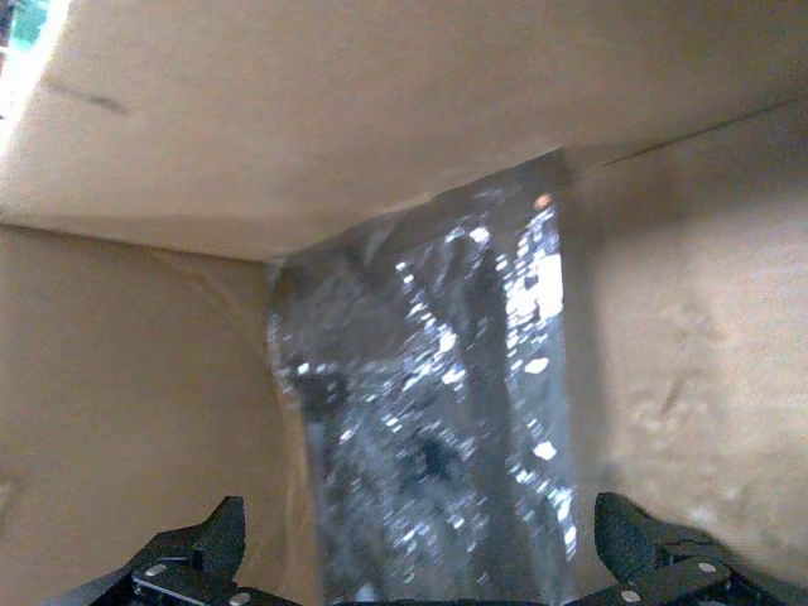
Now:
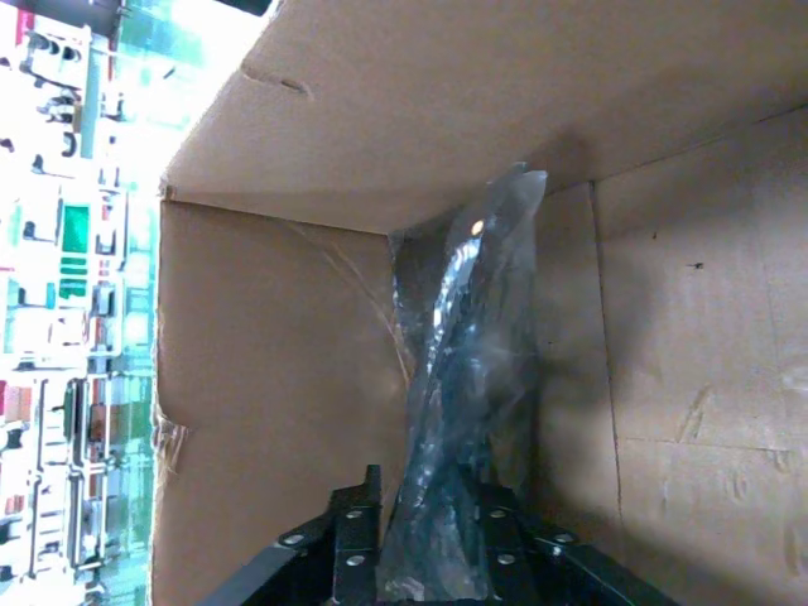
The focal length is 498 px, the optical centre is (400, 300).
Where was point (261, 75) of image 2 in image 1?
[68, 91]
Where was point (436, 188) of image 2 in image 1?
[300, 217]
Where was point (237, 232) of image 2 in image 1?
[84, 260]
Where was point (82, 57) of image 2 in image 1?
out of view
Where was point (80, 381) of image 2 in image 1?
out of view
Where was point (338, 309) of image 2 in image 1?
[206, 342]
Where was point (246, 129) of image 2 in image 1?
[69, 149]
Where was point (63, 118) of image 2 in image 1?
out of view
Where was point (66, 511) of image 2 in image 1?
out of view
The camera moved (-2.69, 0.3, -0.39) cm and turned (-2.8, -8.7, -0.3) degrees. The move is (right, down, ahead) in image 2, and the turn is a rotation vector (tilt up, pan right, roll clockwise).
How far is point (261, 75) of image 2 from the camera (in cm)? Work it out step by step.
Match in image 1: (68, 91)
Lens distortion: small
Without the rotation = (68, 91) rotated by (2.8, 8.7, 0.3) degrees = (163, 79)
Parallax in x = 163 - 261 = -98 px
Pixels from centre = 163 - 400 = -237 px
Depth = (focal length × move right - pixels from centre × move ahead) / parallax = (498 × (-2.69) - (-237) × (-0.39)) / (-98) = (-1339.62 - 92.43) / (-98) = -1432.05 / (-98) = 14.6 cm
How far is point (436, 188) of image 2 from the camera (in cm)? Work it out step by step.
Match in image 1: (300, 217)
Lens distortion: small
Without the rotation = (300, 217) rotated by (2.8, 8.7, 0.3) degrees = (377, 193)
Parallax in x = 377 - 436 = -59 px
Pixels from centre = 377 - 400 = -23 px
Depth = (focal length × move right - pixels from centre × move ahead) / parallax = (498 × (-2.69) - (-23) × (-0.39)) / (-59) = (-1339.62 - 8.97) / (-59) = -1348.59 / (-59) = 22.9 cm
